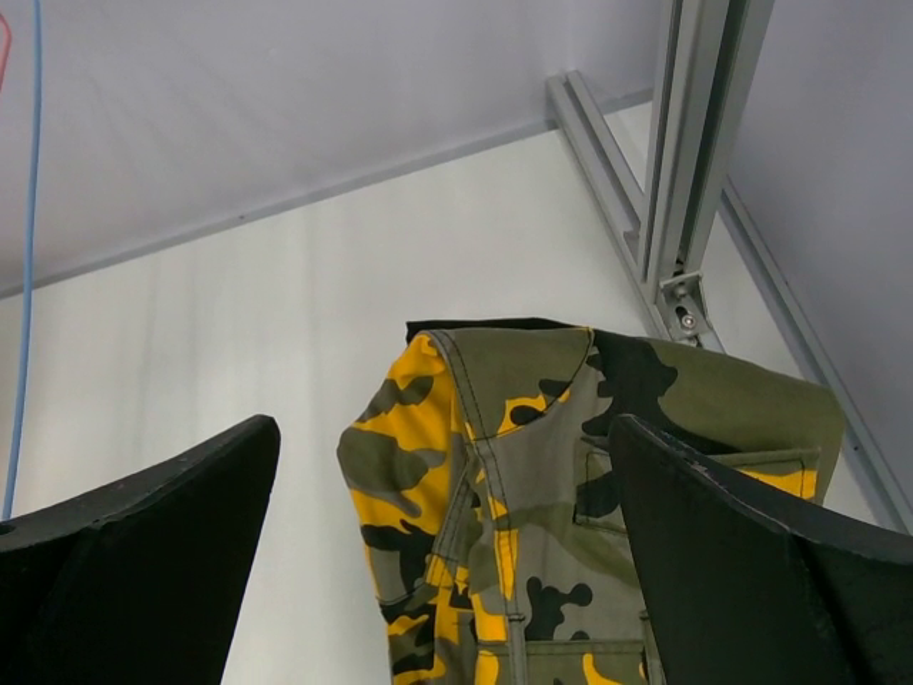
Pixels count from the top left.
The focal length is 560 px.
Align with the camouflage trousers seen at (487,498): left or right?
Right
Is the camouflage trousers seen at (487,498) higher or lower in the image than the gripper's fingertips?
Lower
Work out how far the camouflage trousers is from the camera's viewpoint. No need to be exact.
32 centimetres
